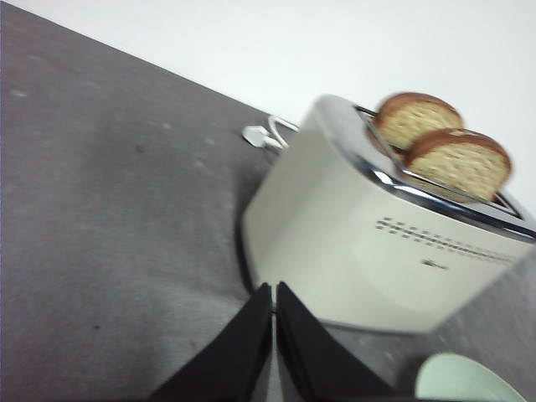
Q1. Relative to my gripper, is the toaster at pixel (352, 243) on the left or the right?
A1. right

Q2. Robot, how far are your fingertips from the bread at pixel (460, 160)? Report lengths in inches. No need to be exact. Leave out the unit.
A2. 10

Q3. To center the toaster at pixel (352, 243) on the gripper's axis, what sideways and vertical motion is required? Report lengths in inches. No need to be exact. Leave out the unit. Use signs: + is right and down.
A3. 2, 3

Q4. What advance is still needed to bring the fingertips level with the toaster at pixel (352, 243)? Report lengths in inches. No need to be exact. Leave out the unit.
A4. 7

